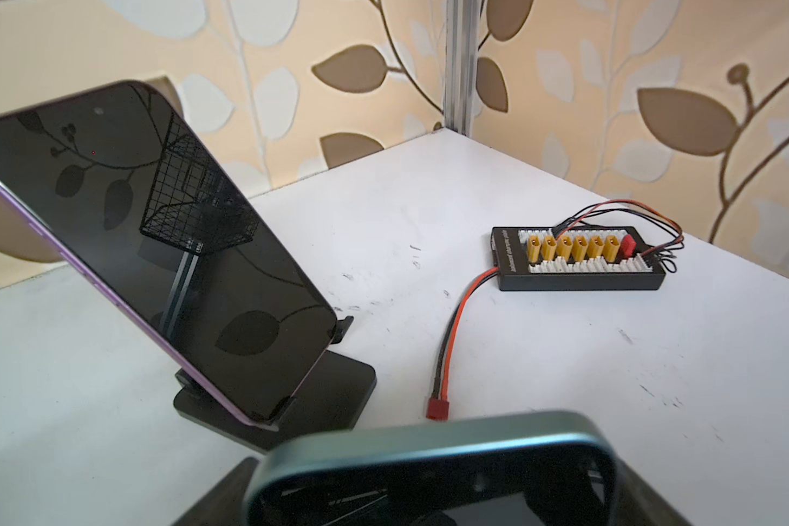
The purple phone measures 0.07 m across.
Seen from the camera, of the black folding stand and the purple phone the further one is the black folding stand.
The segment joining the purple phone at <97, 162> and the black folding stand at <328, 401> has a length of 0.16 m.
